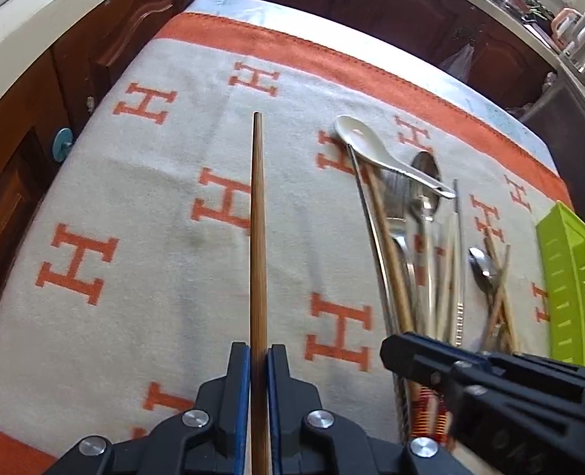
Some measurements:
Depth estimate for the spot at (445, 34), please. Report lengths in metres. 0.841 m
From this vantage point, how far off is the spot at (220, 461) (metres)? 0.065 m
What's the camera's distance to the spot at (0, 94) (metres)? 0.143 m
